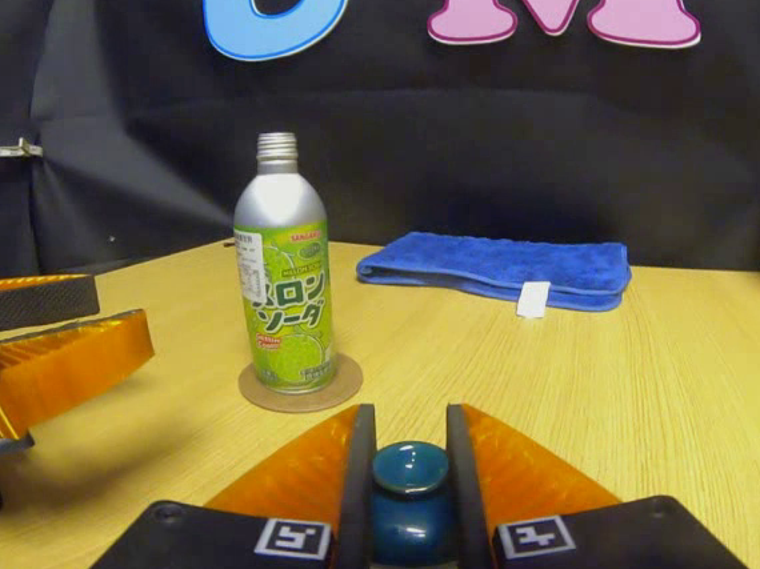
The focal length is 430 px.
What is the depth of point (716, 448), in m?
0.184
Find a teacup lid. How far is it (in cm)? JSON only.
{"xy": [411, 515], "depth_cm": 8.6}
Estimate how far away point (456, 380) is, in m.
0.317
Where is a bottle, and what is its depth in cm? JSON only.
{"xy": [283, 268], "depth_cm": 27.5}
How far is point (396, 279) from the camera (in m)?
0.588
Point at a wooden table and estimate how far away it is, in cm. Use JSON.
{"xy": [726, 401], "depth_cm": 23.2}
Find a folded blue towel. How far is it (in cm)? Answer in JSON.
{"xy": [499, 265], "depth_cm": 58.7}
